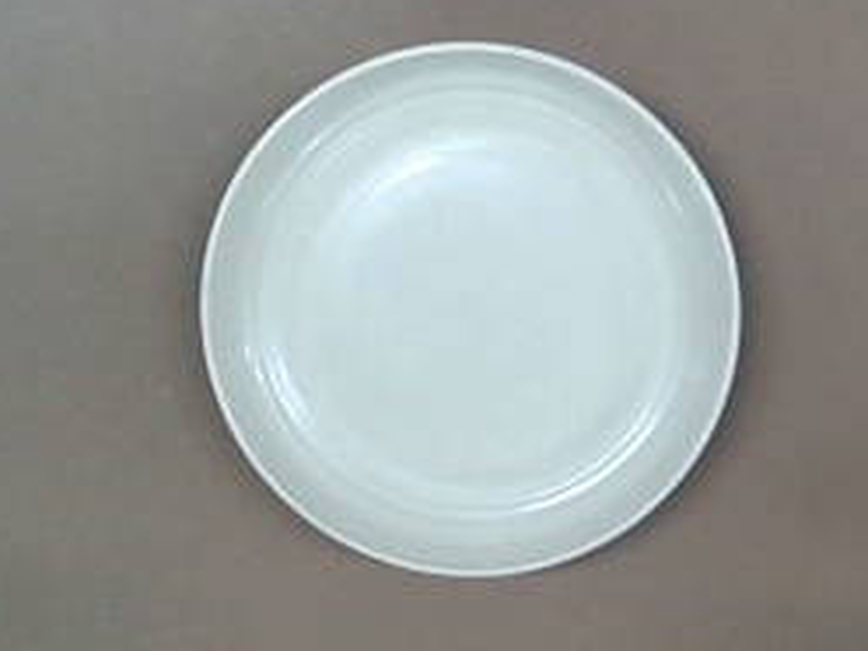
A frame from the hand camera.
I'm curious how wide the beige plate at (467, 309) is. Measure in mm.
199
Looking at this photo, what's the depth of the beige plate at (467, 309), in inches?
20.5
